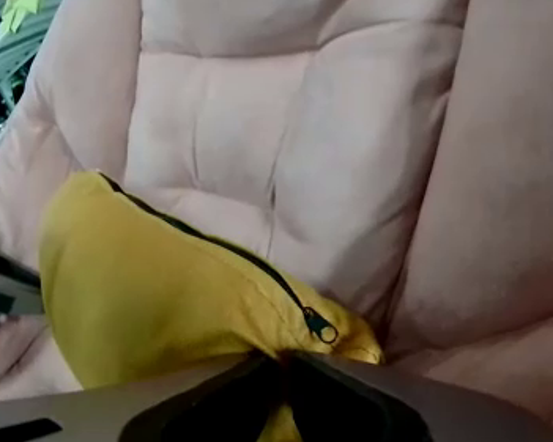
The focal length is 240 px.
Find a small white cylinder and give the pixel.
small white cylinder not found

Does this frame include the pink backrest? (yes/no)
yes

